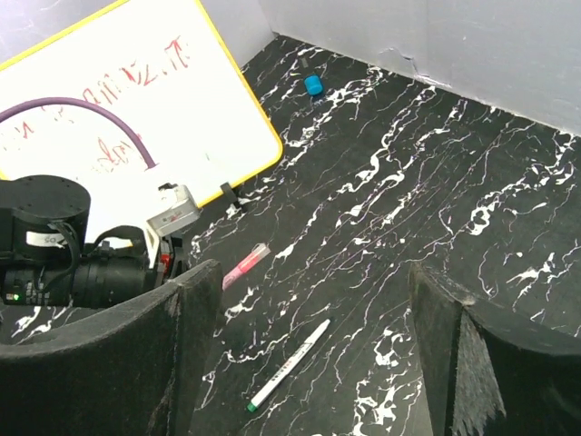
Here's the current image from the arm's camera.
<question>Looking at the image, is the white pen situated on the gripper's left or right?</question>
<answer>Left for the white pen.</answer>
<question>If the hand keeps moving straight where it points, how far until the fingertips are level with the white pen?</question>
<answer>Still 8.7 cm.</answer>
